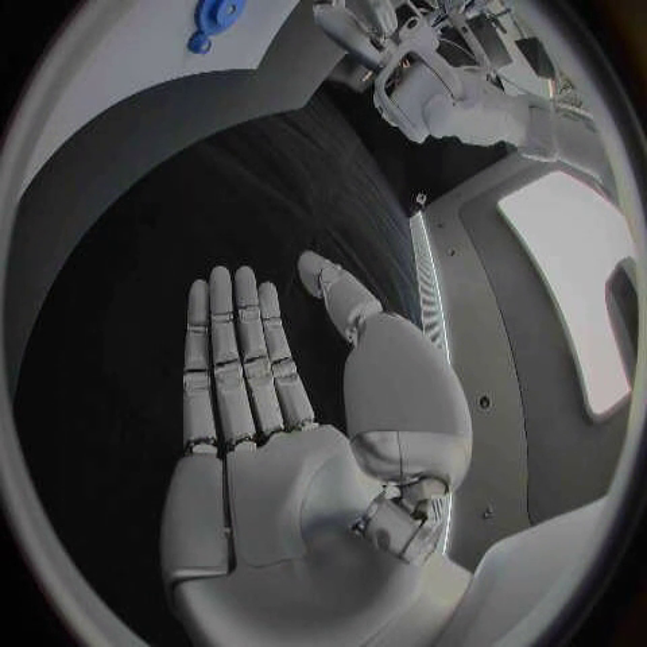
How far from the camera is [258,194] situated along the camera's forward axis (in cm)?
68.2

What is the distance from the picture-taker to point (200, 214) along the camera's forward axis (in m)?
0.483

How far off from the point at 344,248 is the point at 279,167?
53.9cm

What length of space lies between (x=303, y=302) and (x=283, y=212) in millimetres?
355

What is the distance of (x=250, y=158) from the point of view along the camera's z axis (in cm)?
67.8

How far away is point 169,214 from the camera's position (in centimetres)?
40.3

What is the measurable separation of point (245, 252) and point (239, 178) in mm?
284

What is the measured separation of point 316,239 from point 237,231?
432 millimetres

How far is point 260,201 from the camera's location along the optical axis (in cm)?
68.7

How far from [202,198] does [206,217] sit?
6.5 cm

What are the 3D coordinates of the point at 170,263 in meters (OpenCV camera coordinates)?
(-0.407, -0.132, 0.397)

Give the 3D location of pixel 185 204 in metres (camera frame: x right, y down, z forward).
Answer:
(-0.424, -0.304, 0.446)

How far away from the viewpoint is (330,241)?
39.42 inches

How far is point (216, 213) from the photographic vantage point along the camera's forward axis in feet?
1.733

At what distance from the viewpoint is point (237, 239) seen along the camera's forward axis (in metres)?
0.582

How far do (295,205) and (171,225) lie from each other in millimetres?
596

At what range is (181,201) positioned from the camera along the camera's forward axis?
0.436m

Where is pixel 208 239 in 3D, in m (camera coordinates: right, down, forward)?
(-0.349, -0.214, 0.498)
